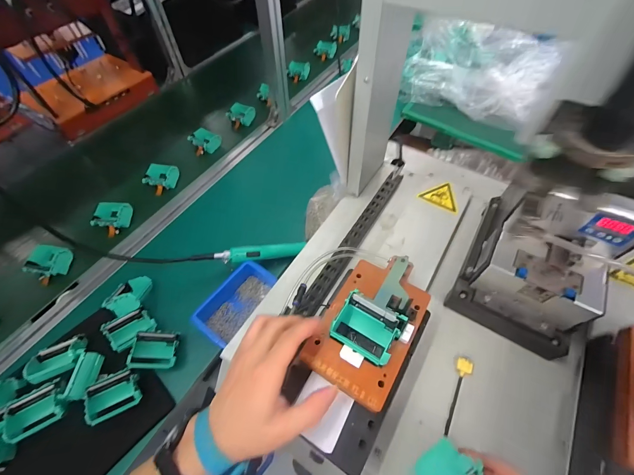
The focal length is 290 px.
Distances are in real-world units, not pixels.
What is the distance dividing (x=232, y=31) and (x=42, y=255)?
1154 millimetres

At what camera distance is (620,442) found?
27.6 centimetres

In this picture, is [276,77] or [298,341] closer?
[298,341]

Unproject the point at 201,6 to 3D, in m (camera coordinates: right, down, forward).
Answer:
(-0.453, -0.904, 1.131)

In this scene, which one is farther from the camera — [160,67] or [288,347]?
[160,67]

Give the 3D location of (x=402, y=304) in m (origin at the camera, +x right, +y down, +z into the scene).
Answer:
(0.098, 0.077, 0.332)

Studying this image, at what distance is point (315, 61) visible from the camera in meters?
1.13

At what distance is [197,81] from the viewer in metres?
1.09

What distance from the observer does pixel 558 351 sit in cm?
37.1

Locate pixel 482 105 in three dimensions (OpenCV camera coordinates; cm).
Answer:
(49.6, -39.8, 86.7)

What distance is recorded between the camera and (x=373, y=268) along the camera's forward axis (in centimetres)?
38.0

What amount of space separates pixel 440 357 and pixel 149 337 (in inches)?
18.51

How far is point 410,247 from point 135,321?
0.51 meters

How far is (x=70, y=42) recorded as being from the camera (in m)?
0.84

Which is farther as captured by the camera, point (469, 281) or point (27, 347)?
point (27, 347)

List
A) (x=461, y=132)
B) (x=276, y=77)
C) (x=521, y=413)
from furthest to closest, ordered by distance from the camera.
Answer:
(x=461, y=132), (x=276, y=77), (x=521, y=413)

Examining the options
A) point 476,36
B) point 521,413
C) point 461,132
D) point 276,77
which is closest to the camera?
point 521,413

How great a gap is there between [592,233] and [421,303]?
0.21 m

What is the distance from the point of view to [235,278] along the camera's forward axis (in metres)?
0.56

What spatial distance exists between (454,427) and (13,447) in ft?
2.04

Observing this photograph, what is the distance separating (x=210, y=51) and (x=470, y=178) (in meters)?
1.23

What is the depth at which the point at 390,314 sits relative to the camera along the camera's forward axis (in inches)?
12.78

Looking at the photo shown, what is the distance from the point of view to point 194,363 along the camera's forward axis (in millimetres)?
513
